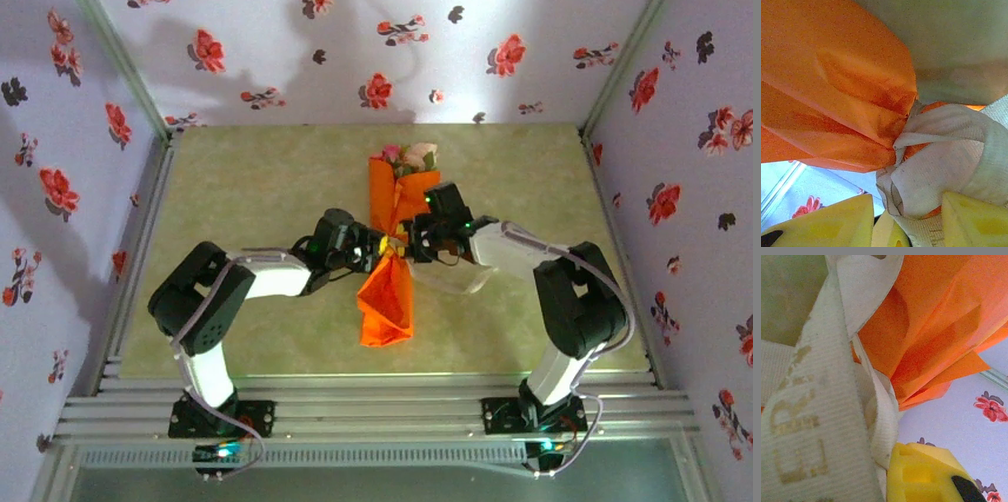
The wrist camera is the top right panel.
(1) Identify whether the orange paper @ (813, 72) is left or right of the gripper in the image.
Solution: My answer: left.
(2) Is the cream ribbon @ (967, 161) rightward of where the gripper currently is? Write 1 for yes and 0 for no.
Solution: 1
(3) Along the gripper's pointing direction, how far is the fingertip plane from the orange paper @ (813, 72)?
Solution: Approximately 8 millimeters.
